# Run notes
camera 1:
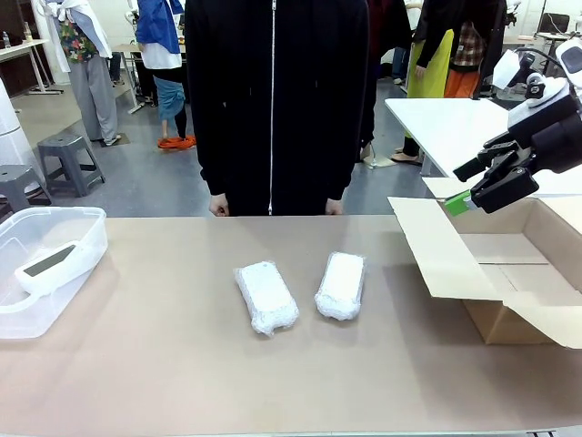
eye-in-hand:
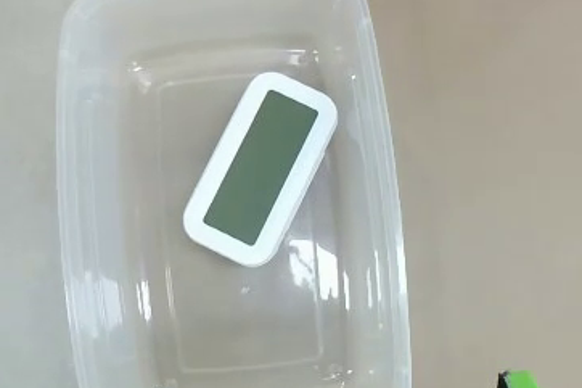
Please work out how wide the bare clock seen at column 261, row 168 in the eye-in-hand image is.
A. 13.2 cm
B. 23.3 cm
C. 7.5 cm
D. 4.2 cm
C
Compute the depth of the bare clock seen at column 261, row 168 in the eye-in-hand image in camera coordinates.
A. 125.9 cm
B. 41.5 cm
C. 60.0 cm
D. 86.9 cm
B
